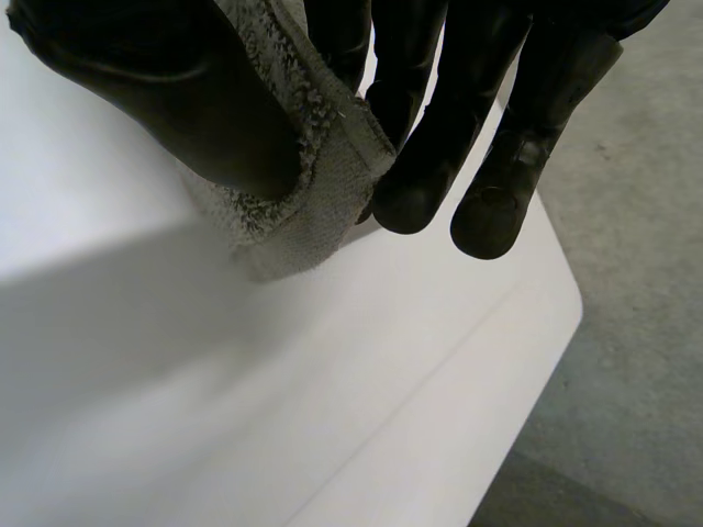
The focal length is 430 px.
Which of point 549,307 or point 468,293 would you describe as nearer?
point 468,293

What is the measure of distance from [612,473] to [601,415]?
0.13 meters

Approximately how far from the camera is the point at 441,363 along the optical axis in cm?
40.3

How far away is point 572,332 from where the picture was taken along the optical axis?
2.144 ft

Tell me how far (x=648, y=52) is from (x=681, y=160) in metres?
0.15

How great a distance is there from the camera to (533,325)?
0.56m

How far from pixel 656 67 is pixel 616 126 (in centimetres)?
8.2

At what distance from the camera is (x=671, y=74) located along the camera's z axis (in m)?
0.56

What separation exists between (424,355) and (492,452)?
0.482 feet

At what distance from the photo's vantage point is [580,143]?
648mm

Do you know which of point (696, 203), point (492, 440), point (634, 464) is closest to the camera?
point (492, 440)

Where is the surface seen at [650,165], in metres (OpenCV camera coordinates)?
(0.426, -0.133, 0.602)

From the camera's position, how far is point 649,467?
2.446 ft

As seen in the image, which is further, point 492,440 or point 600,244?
point 600,244

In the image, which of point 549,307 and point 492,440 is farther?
point 549,307

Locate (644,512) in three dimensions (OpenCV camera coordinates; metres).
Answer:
(0.541, 0.461, 0.783)

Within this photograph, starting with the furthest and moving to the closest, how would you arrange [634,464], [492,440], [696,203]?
[634,464], [696,203], [492,440]

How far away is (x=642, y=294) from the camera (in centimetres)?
66.3

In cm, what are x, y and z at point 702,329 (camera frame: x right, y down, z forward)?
(52.1, 10.3, 62.9)

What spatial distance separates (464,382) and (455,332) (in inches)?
1.96

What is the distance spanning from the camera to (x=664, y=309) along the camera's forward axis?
0.65 metres

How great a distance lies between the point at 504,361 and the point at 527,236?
225 millimetres

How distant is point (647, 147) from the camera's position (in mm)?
598
